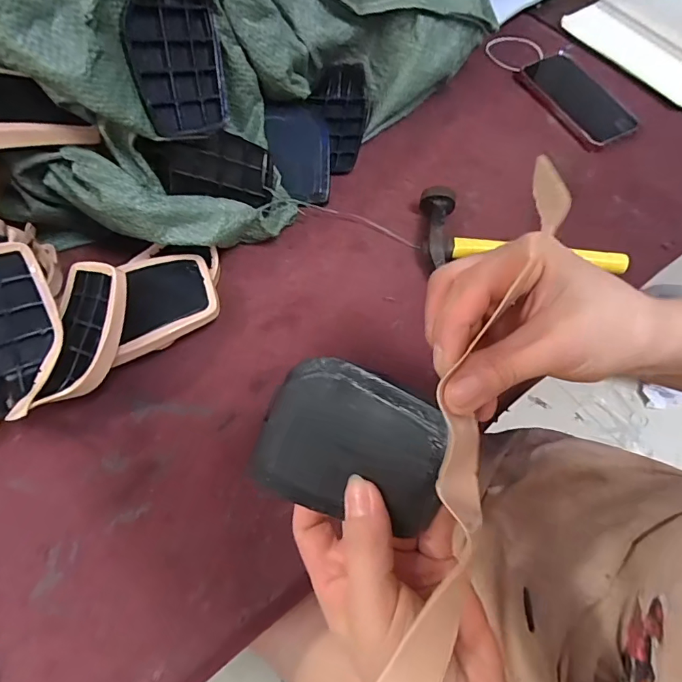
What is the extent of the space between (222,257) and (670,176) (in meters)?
0.511

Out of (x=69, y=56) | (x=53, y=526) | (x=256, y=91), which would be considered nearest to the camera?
(x=69, y=56)

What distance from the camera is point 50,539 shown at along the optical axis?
1.119 feet

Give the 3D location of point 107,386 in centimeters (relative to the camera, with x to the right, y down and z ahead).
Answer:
(-20.5, 4.0, 39.2)

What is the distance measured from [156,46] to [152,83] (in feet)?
0.101

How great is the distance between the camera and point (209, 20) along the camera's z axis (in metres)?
0.386

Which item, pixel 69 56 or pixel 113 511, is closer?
pixel 69 56

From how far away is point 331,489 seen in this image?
0.229 metres

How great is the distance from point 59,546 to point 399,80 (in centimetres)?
54.4

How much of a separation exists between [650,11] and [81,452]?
0.807 m

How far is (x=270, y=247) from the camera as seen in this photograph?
18.24 inches

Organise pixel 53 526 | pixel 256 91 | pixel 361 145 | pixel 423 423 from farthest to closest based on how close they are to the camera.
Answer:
pixel 361 145 > pixel 256 91 > pixel 53 526 > pixel 423 423

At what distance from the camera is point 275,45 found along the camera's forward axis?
1.374 feet

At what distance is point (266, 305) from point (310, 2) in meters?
0.305

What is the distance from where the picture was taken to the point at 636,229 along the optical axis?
0.477m

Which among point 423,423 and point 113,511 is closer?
point 423,423

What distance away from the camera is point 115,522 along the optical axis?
350 millimetres

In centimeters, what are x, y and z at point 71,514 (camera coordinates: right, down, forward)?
(-21.0, 13.5, 34.9)

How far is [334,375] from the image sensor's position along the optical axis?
0.763ft

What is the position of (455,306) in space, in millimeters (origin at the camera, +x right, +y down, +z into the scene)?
(51, -15, 199)

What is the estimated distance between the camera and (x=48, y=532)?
0.343 m

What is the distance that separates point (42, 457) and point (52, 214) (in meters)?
0.216

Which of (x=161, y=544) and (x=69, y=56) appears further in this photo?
(x=161, y=544)
